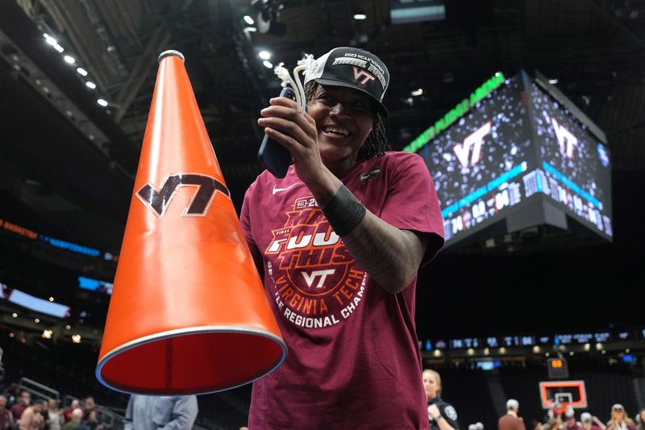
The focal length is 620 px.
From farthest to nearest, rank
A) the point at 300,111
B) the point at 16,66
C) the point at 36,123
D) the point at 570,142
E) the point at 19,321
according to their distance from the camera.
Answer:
1. the point at 19,321
2. the point at 36,123
3. the point at 16,66
4. the point at 570,142
5. the point at 300,111

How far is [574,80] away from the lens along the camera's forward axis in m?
10.8

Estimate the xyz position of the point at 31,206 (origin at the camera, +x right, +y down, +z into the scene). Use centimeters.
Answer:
(-803, -24, 1706)

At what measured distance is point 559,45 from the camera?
10.4m

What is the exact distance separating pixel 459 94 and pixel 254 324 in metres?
11.1

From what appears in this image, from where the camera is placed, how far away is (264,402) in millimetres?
1142

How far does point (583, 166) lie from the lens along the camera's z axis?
7898 millimetres

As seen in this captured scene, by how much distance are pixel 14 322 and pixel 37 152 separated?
34.2 ft

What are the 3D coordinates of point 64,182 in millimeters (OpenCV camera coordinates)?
(-5890, -737, 14125)

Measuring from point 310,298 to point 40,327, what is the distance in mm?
23250

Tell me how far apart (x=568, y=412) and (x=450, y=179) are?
4.97 metres

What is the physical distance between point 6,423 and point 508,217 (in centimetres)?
764

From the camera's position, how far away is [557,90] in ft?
27.4

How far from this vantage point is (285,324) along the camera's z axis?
45.4 inches

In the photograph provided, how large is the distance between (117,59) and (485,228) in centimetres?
636

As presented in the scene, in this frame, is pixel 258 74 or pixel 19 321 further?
pixel 19 321

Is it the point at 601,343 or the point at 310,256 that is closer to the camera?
the point at 310,256

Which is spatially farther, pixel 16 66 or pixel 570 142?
pixel 16 66

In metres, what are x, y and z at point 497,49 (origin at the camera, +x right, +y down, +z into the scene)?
(2.98, -2.82, 10.54)

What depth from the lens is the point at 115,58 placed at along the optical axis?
32.4ft

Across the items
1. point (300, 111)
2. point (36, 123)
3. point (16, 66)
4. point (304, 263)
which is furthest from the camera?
point (36, 123)

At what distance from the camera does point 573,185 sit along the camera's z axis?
24.6ft

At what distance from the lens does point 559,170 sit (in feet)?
23.7
